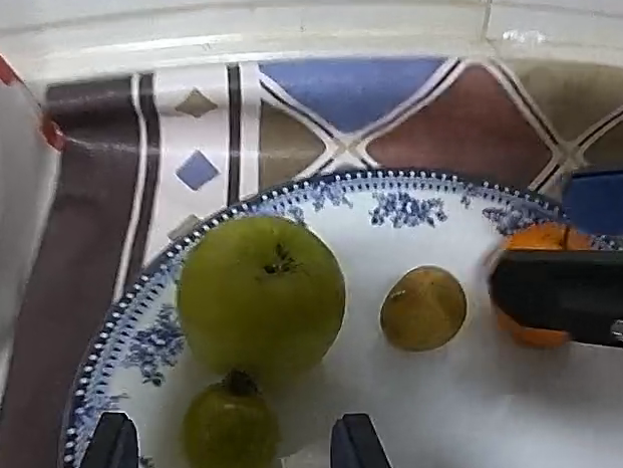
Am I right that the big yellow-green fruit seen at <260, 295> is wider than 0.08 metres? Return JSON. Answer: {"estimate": false}
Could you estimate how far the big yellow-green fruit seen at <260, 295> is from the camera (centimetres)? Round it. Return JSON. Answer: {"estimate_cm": 16}
